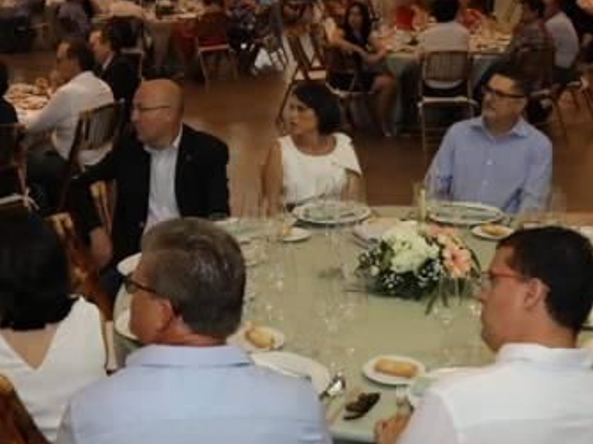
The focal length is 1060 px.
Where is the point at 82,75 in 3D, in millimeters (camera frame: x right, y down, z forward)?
(-1274, -874, 6214)

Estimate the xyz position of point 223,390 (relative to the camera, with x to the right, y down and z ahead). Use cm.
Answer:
(-13, 31, 194)

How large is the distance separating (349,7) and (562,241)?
24.6ft

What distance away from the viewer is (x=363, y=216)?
372 centimetres

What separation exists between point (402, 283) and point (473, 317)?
232 millimetres

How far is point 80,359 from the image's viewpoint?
2600 mm

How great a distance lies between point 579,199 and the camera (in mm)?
7193

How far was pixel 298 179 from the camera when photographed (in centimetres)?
417

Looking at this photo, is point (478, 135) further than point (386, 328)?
Yes

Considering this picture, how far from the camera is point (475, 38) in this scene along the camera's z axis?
33.4ft

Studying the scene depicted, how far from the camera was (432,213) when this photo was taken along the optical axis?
3.83 m

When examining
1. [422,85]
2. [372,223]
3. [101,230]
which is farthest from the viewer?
[422,85]

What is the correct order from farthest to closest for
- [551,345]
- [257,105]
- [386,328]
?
1. [257,105]
2. [386,328]
3. [551,345]

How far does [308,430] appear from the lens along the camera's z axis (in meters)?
2.00

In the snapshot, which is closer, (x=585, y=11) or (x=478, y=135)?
(x=478, y=135)

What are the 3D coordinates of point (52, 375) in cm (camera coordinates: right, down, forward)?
(-60, 38, 258)

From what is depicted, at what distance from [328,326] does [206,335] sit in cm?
83

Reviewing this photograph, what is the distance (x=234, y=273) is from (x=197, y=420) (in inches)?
13.0

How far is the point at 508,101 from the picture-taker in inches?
163

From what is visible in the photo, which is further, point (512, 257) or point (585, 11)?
point (585, 11)

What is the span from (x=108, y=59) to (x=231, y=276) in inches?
205

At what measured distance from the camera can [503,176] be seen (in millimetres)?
4268

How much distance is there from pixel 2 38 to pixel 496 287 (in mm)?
14416
